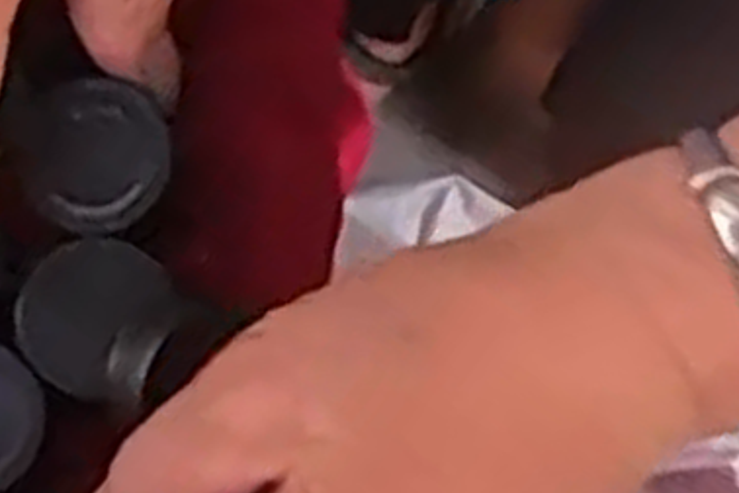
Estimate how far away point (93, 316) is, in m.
0.316
